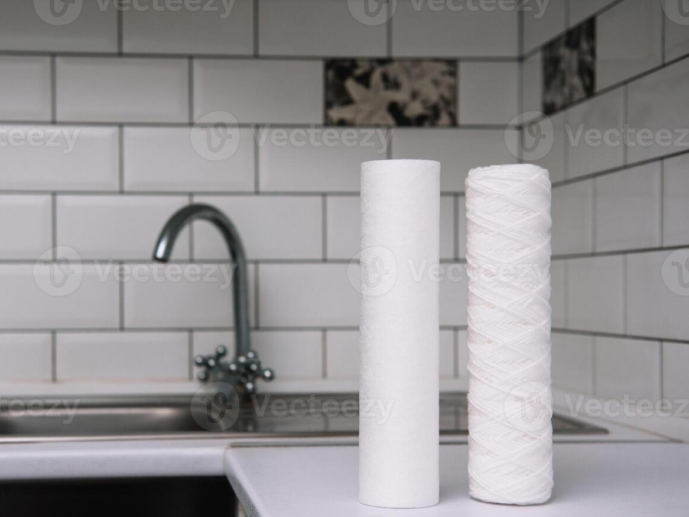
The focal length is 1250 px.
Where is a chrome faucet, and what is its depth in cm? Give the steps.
Location: (243, 351)
Edge pixels: (194, 203), (248, 392)
Span in pixels = √((248 - 194)² + (392 - 203)²) = 197 px
Actual span ≈ 23.3 cm
Depth = focal length · actual span / span in pixels = 1250 · 23.3 / 197 = 147.8 cm
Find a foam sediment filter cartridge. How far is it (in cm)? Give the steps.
Location: (400, 334)
Edge pixels: (397, 506), (400, 160)
Span in pixels = √((400 - 397)² + (506 - 160)²) = 346 px
Actual span ≈ 27.7 cm
Depth = focal length · actual span / span in pixels = 1250 · 27.7 / 346 = 100.1 cm
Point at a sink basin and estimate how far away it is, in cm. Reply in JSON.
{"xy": [163, 419], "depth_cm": 149.4}
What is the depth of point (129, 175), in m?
1.562
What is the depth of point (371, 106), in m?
1.593
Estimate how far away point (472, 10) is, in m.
1.601
